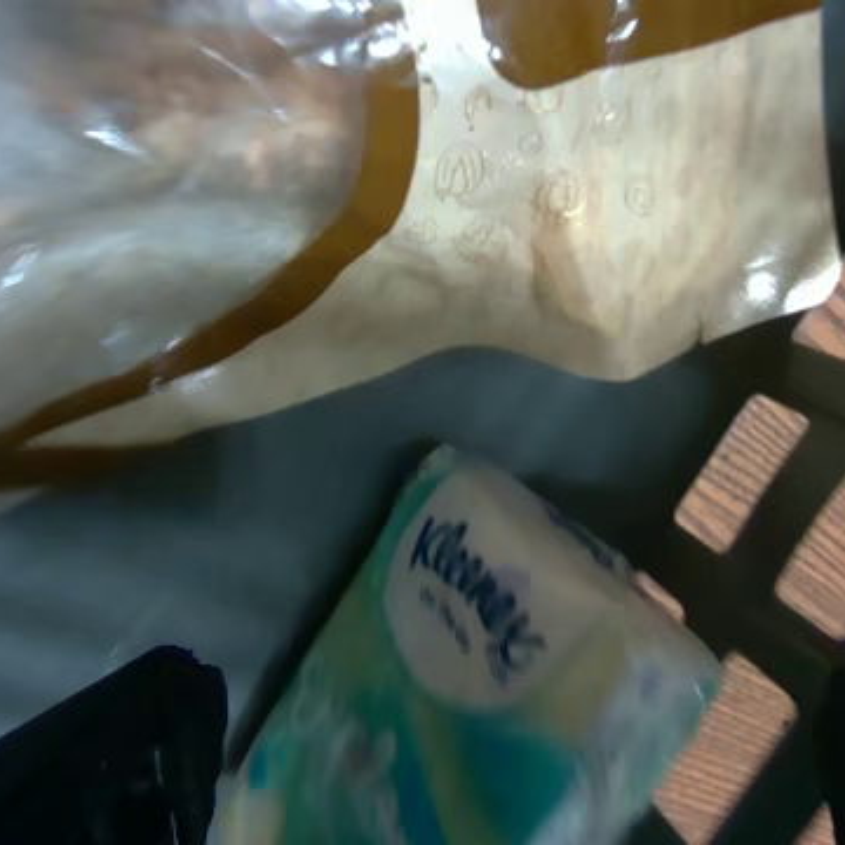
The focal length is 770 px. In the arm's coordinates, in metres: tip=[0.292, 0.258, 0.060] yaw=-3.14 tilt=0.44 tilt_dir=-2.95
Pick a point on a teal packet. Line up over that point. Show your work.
Teal packet: at (482, 719)
Going straight down, the gripper lands at: (498, 679)
Offset right in the image ≈ -0.002 m
Offset up in the image ≈ -0.006 m
Image right, in the arm's axes = (cos(yaw), sin(yaw)) = (cos(-3.14), sin(-3.14)) = (-1.000, -0.002)
Image up, in the arm's axes = (-sin(yaw), cos(yaw)) = (0.002, -1.000)
Move = offset right * image right + offset up * image up = -0.002 * (-1.000, -0.002) + (-0.006) * (0.002, -1.000) = (0.002, 0.006) m
New position = tip + move = (0.292, 0.258) + (0.002, 0.006) = (0.294, 0.264) m
Length of the move = sqrt(0.002^2 + 0.006^2) = 0.006 m
Lined up before moving (within 0.02 m)? 0.006 < 0.02, so yes
